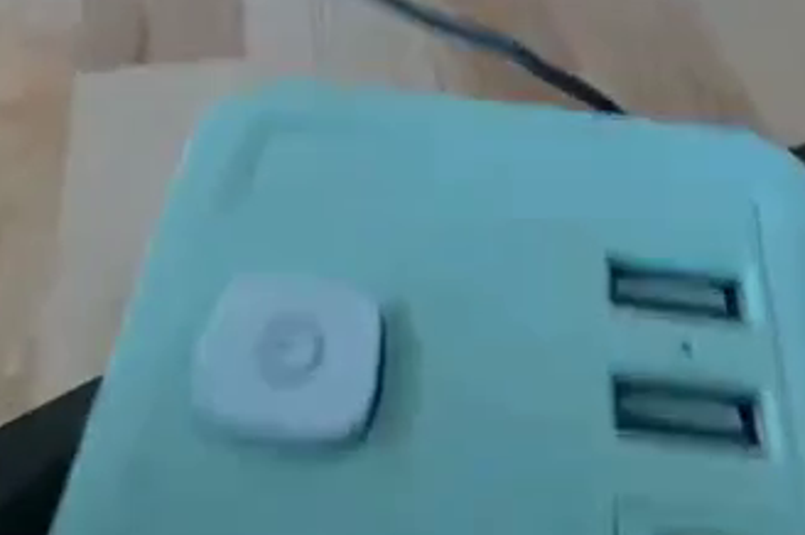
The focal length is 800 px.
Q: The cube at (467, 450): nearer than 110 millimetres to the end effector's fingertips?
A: Yes.
